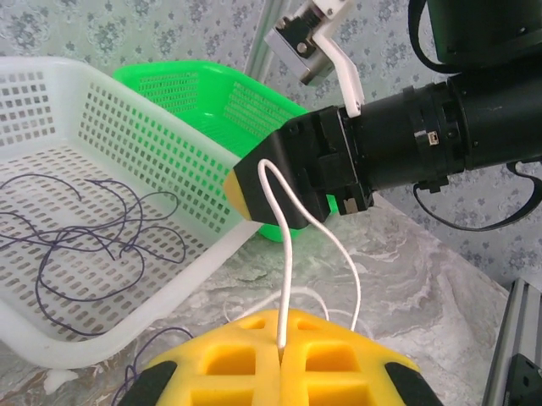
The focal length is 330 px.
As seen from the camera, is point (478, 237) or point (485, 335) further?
point (478, 237)

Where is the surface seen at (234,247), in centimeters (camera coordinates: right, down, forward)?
(-3.4, 3.7, 27.9)

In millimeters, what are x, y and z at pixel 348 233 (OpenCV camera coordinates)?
(117, 48, 529)

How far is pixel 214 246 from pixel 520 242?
0.59m

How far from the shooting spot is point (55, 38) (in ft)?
1.62

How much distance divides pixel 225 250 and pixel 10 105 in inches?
13.01

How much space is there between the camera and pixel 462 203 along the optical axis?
63.8cm

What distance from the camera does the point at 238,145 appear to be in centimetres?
60.9

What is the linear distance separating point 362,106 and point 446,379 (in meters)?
0.35

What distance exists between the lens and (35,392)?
244mm

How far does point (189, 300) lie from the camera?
344 millimetres

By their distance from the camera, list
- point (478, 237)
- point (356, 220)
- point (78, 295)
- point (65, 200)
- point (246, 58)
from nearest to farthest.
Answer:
point (78, 295), point (65, 200), point (356, 220), point (478, 237), point (246, 58)

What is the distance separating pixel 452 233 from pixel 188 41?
0.66m

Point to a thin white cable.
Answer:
[286, 262]

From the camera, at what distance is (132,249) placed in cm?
35.9

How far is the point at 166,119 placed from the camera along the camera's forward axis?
39.7cm

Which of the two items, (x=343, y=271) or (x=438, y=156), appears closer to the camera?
(x=438, y=156)

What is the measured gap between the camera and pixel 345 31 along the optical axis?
689 mm
